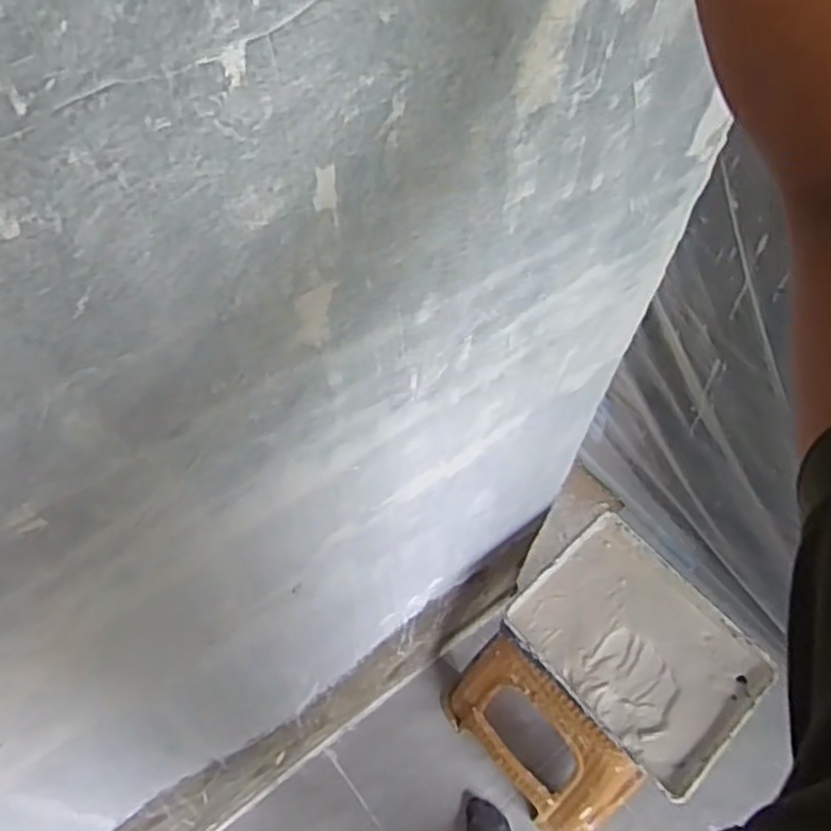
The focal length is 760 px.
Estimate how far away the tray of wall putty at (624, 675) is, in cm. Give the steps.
Opposite edges: (555, 560), (732, 737)
True size ~ 39.1 cm
Apparent size = sqrt((732 - 555)**2 + (737 - 560)**2) = 250 px
Distance = focal length * true size / apparent size = 760 * 39.1 / 250 = 118.9 cm
